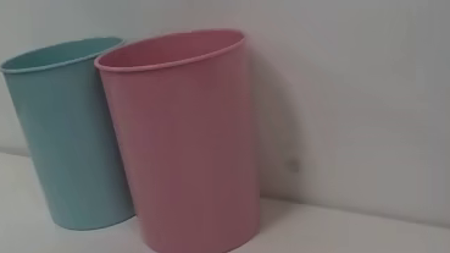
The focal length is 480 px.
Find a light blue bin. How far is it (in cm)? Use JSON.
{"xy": [61, 106], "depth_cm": 55.8}
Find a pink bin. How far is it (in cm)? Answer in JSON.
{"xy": [183, 125], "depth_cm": 46.8}
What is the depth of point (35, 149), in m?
0.60
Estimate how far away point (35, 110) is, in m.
0.57
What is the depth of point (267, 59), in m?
0.55
